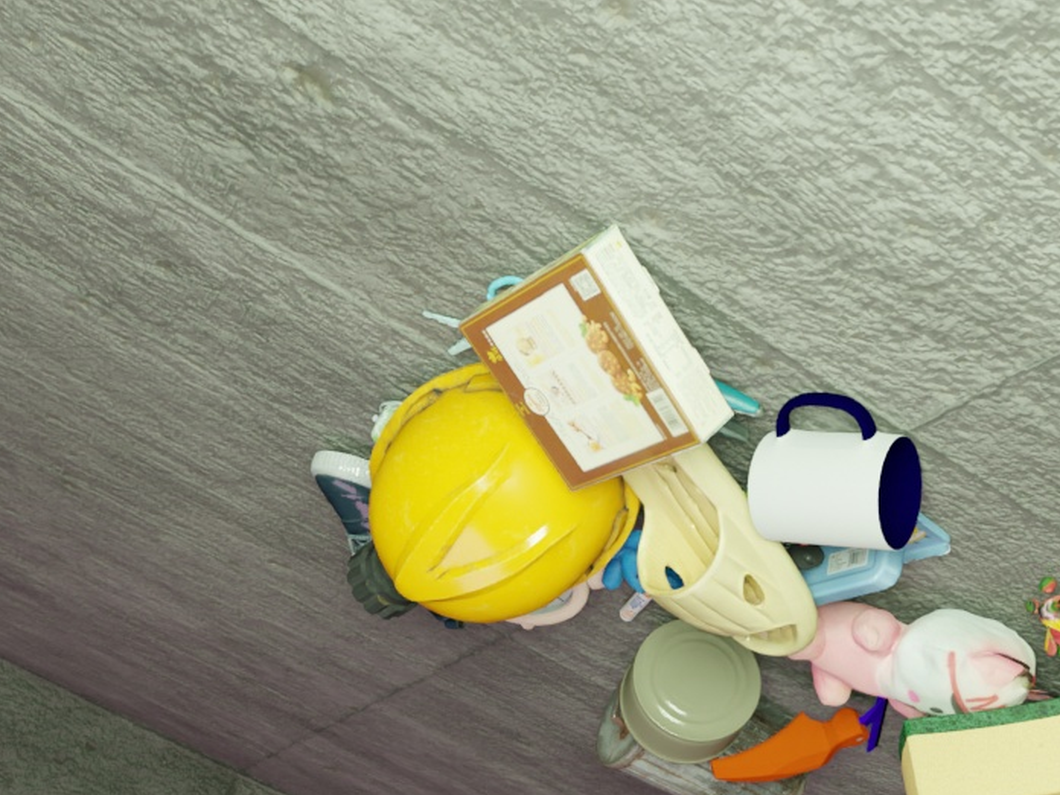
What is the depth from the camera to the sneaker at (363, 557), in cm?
134.5
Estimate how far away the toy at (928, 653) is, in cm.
116.5
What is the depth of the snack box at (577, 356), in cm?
92.4
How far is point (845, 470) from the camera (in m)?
0.925
